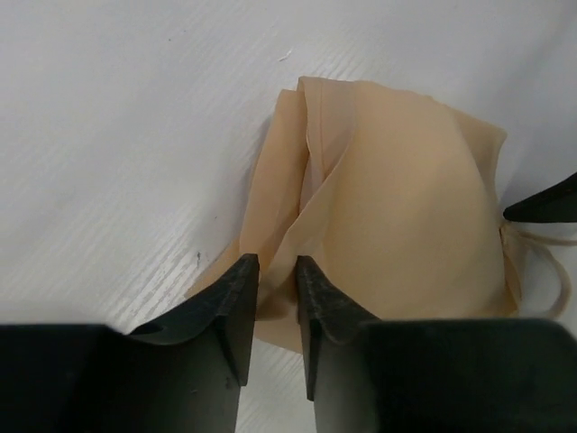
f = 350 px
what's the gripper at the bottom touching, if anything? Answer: the thin folded fabric
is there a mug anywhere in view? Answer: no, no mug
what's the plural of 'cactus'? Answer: It's 'cacti', though 'cactuses' is fine too.
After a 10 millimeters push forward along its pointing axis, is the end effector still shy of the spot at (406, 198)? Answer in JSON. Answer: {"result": true}
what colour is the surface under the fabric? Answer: It's a whitish-grey surface.
